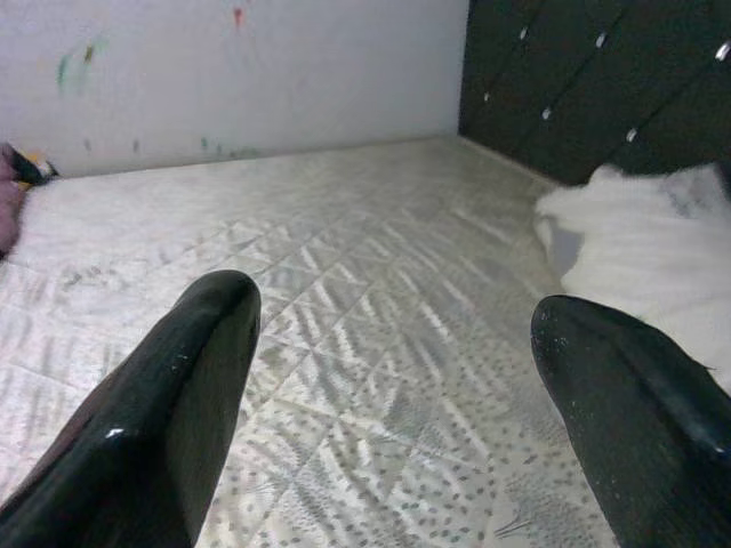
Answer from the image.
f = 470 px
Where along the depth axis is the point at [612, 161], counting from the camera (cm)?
103.1
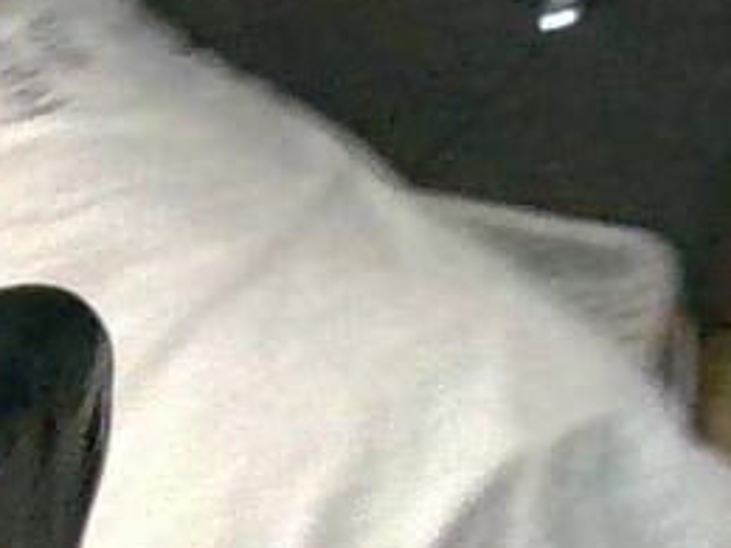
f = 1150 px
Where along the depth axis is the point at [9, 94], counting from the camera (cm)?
61.3
